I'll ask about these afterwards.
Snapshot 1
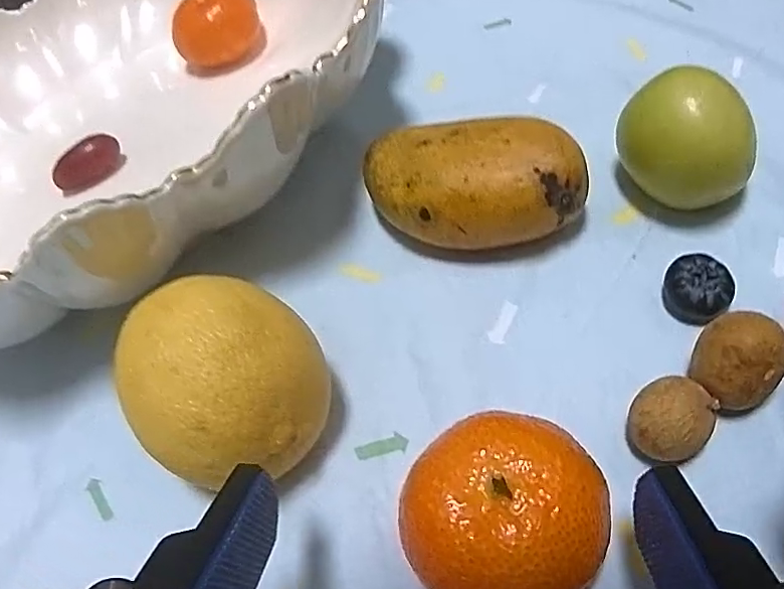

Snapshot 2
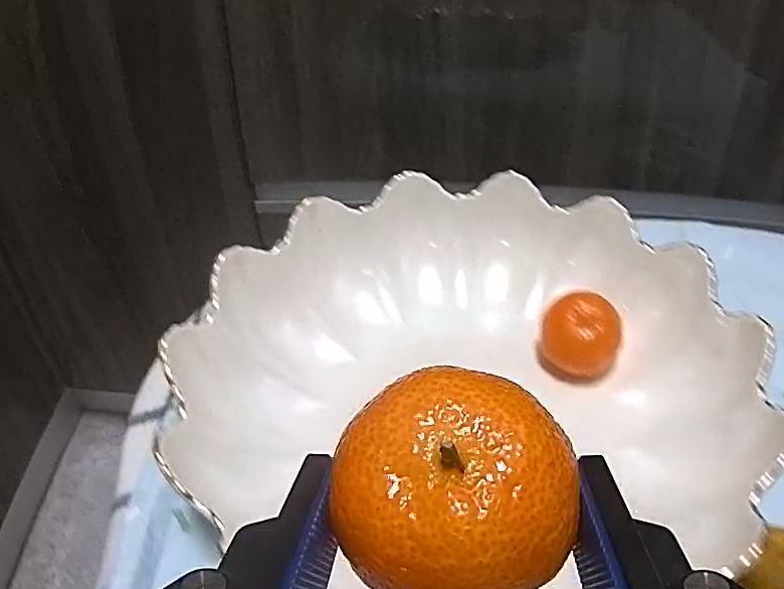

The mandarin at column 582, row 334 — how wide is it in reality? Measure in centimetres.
4.6cm.
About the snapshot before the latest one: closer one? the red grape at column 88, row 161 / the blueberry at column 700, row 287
The blueberry.
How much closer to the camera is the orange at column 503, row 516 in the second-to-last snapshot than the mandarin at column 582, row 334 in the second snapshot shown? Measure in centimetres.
20.0cm.
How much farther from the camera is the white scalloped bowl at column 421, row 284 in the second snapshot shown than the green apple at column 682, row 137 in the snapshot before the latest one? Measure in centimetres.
18.8cm.
